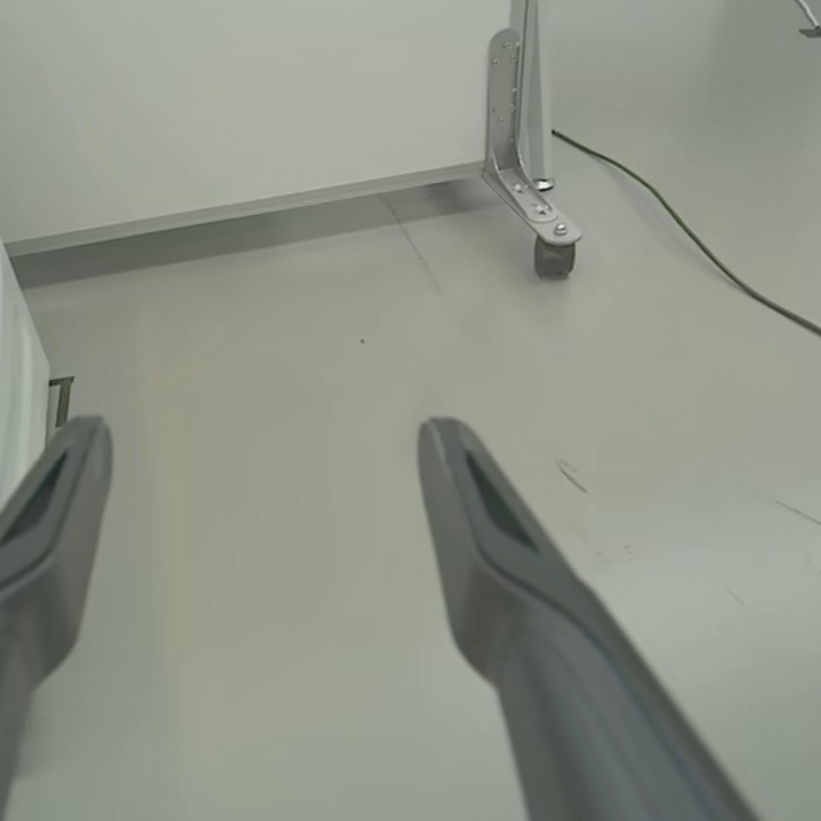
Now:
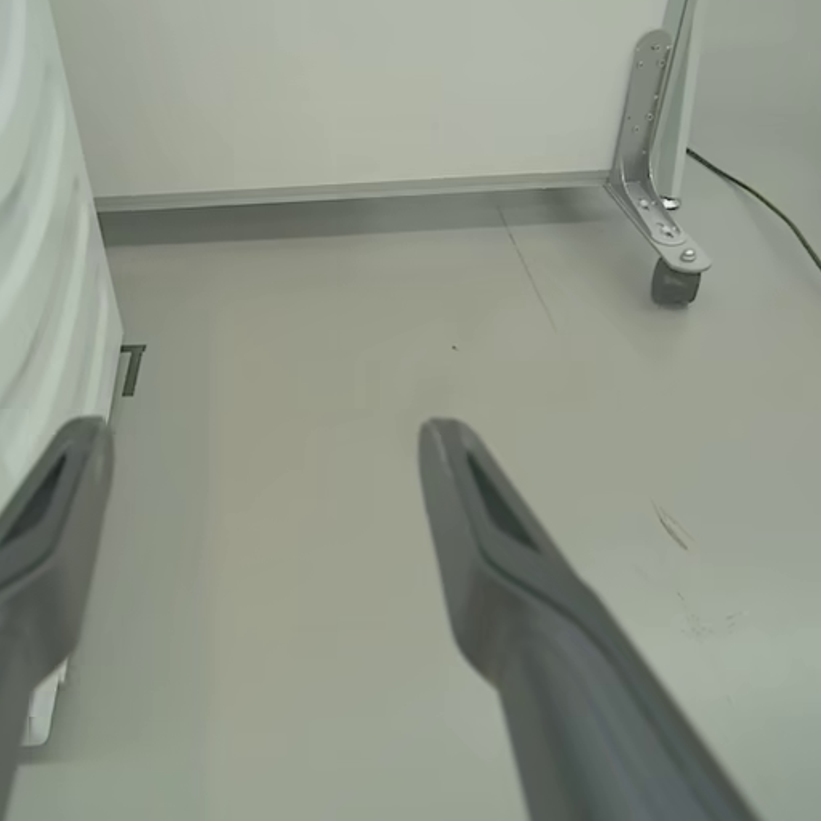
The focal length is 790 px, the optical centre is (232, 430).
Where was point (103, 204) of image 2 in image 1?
[14, 248]
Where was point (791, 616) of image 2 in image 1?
[686, 540]
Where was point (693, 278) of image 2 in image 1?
[568, 249]
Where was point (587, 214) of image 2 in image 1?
[472, 203]
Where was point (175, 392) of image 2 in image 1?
[108, 416]
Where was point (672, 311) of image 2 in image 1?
[556, 283]
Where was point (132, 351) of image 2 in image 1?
[60, 384]
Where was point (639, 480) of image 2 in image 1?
[541, 438]
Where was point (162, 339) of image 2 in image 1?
[87, 369]
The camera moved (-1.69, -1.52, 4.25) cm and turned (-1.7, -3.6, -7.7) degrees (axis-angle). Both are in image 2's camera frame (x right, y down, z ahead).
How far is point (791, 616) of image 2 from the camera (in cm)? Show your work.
Match in image 1: (686, 540)
Lens distortion: too large to triangulate
Depth ≈ 56.0 cm
